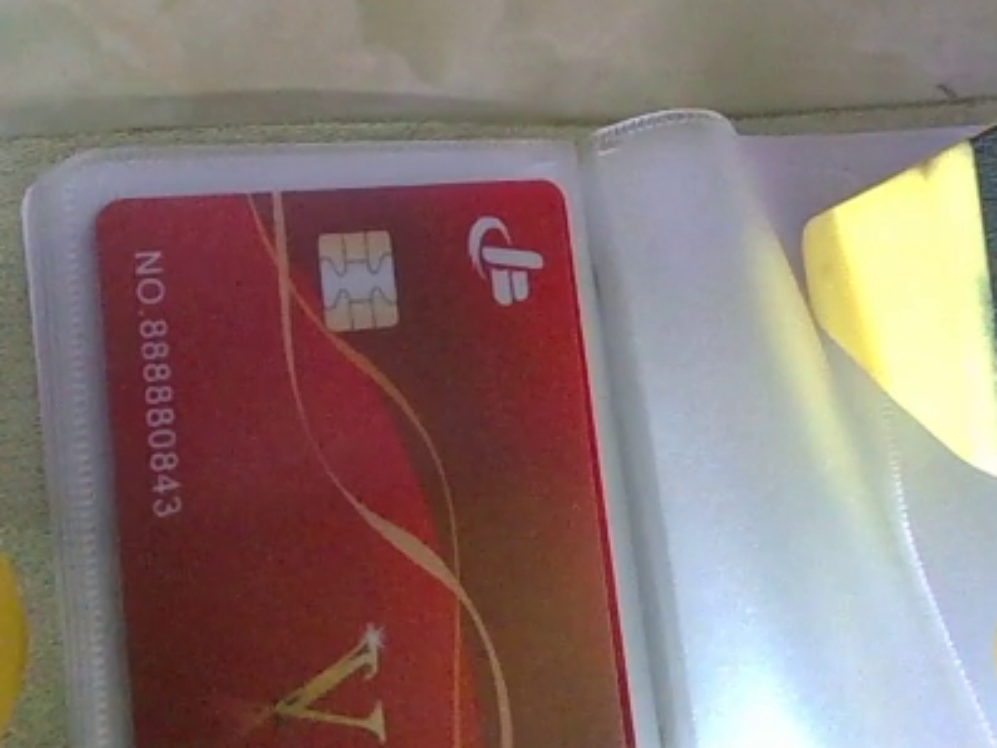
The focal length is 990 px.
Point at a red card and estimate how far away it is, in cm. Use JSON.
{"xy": [365, 545], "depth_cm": 11.2}
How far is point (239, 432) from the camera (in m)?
0.11
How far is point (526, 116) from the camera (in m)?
0.14
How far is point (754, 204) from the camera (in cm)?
13.8
